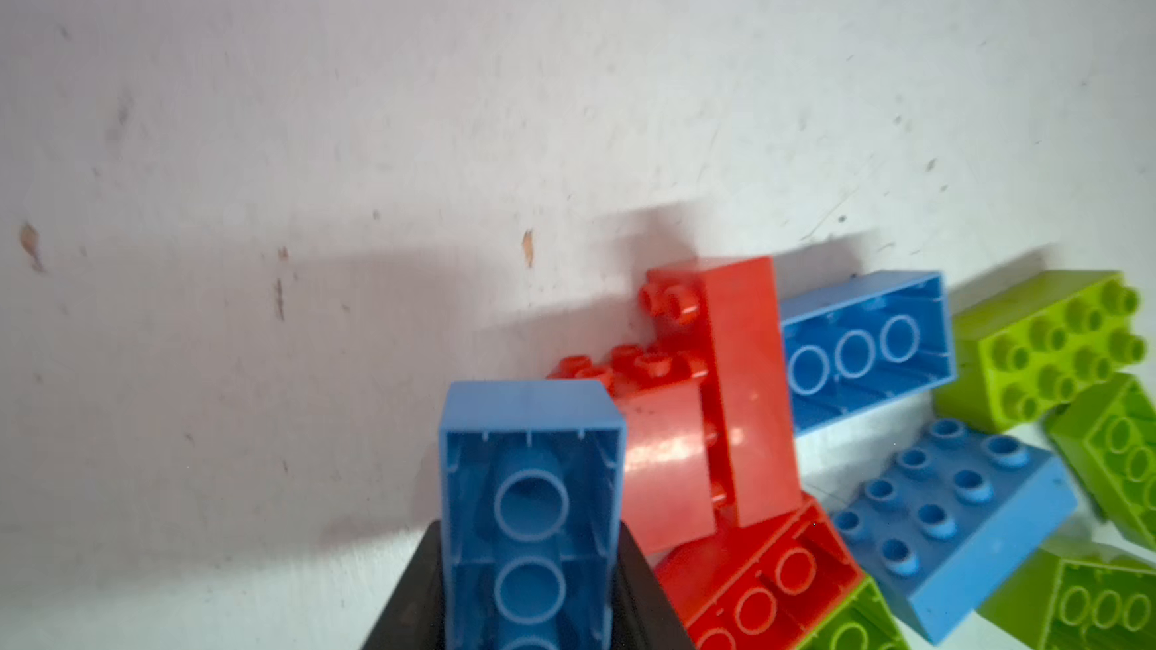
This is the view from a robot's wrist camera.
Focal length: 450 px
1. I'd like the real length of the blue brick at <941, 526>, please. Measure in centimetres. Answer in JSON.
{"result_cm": 6.1}
